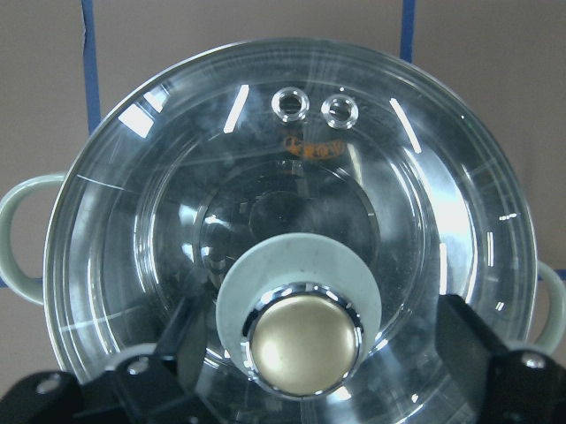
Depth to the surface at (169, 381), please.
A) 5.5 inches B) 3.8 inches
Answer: B
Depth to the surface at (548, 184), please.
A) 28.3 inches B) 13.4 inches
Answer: B
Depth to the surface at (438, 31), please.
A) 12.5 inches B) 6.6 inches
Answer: A
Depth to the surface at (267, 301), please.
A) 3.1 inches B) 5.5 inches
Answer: B
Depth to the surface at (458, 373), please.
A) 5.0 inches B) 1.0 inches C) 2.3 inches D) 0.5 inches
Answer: A
